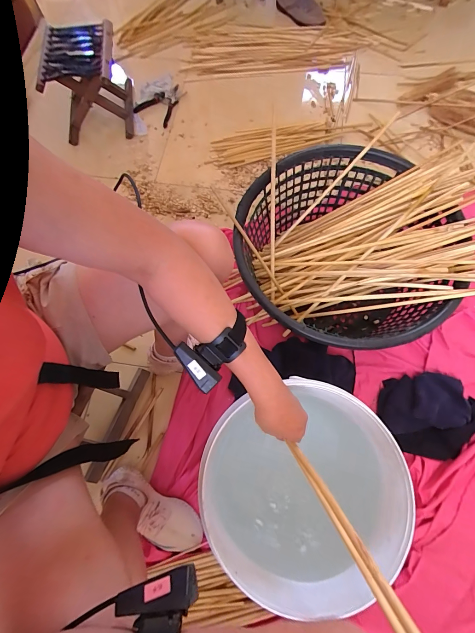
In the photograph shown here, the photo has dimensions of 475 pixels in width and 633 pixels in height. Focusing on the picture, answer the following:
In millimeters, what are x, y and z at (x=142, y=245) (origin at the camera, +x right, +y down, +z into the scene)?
(-95, -71, 307)

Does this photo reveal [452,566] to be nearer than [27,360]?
No

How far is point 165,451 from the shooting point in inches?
27.81

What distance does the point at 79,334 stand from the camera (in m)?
0.461

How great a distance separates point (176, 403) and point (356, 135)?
3.416 ft

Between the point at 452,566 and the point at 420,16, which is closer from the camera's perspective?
the point at 452,566

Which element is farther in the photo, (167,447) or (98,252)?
(167,447)

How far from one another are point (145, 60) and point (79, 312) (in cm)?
127.2

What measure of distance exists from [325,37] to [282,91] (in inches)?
11.48

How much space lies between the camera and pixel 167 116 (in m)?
1.094

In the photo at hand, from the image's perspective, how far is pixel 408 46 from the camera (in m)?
1.212

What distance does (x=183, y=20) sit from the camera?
1300mm

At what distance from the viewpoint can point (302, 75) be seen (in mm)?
1179

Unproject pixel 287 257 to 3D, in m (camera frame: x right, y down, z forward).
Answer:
(0.128, -0.150, 0.776)

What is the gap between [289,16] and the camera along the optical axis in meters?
1.291

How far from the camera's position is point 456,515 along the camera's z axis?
649mm

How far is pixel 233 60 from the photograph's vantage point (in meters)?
1.193

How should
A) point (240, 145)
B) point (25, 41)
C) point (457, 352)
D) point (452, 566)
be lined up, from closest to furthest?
point (452, 566)
point (457, 352)
point (240, 145)
point (25, 41)

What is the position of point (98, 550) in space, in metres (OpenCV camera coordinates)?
(-0.163, 0.274, 0.359)

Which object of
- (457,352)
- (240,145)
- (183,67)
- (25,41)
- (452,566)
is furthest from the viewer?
(25,41)

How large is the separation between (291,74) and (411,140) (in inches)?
20.66

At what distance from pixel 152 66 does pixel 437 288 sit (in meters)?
1.349

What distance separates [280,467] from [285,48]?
141.2cm
